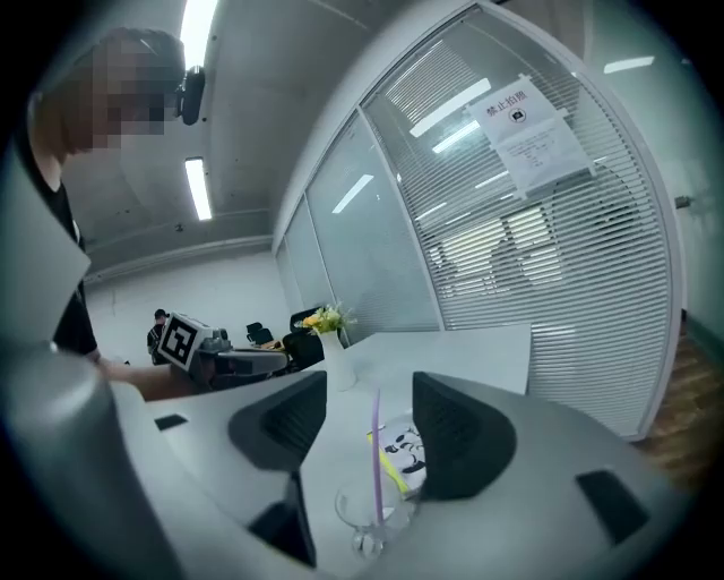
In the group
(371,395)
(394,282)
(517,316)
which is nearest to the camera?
(371,395)

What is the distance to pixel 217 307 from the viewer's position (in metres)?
2.905

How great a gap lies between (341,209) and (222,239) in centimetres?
338.1

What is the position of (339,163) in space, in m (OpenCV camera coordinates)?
(-0.213, -1.033, 1.231)

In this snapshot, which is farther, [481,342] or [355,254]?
[355,254]

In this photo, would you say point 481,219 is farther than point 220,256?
No

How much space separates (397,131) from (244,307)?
153.03 inches

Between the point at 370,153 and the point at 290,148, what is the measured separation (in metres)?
1.840

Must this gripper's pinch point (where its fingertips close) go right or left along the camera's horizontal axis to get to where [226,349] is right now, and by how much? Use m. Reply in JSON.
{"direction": "left", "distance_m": 0.226}

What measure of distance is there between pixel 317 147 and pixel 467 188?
1.570 m

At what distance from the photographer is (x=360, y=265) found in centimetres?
132.0

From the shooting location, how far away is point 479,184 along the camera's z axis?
58.2 centimetres

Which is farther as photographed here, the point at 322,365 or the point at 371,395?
the point at 322,365

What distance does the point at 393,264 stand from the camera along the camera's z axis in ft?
3.491

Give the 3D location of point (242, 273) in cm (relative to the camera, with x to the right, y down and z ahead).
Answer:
(-270.3, -31.6, 327.9)

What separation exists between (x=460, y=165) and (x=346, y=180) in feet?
2.911

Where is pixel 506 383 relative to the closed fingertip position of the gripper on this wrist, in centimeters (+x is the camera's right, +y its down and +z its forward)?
(36.4, 19.0, 22.1)

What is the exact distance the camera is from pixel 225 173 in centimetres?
218.6

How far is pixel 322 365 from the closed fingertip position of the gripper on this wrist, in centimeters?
97.7

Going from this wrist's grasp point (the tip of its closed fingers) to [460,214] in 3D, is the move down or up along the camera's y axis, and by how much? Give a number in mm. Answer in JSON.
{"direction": "up", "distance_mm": 386}

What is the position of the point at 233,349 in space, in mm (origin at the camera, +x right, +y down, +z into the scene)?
(-225, 105, 240)

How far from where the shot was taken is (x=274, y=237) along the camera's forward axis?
10.647 feet

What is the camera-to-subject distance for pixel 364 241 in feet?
4.007

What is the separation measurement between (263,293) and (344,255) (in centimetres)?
288.0

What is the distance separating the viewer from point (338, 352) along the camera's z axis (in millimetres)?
616

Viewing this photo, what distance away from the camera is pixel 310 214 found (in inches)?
70.35

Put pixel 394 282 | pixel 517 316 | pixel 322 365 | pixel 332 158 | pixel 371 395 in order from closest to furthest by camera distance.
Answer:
pixel 371 395 < pixel 517 316 < pixel 322 365 < pixel 394 282 < pixel 332 158
